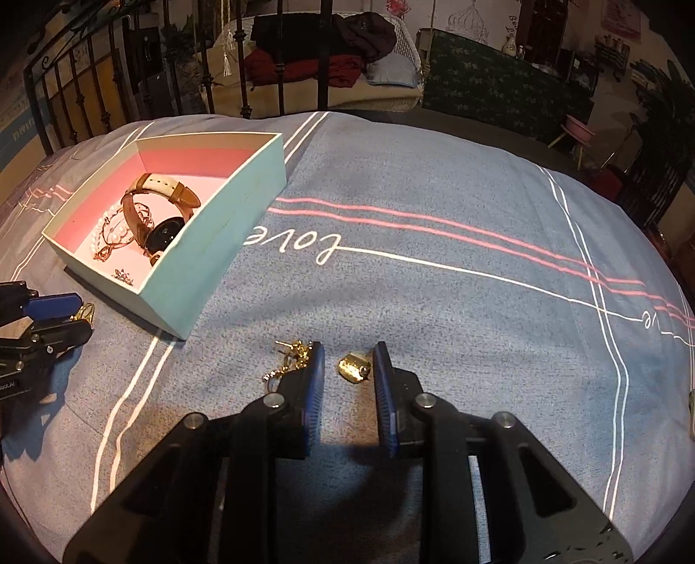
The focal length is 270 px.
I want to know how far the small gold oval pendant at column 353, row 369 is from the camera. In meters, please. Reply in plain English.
Along the camera's viewing axis, the small gold oval pendant at column 353, row 369 is 0.115 m out.

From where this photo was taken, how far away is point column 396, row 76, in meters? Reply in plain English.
The z-distance from the camera to point column 396, row 76 is 0.980 m.

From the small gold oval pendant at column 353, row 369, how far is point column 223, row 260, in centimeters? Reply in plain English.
A straight line from the small gold oval pendant at column 353, row 369 to point column 223, row 260 would be 9.9 cm long.

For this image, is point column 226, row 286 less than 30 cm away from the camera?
yep

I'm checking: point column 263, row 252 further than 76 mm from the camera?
yep

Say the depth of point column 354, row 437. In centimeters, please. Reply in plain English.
Relative to the camera, point column 354, row 437 sits at a depth of 9.9 cm.

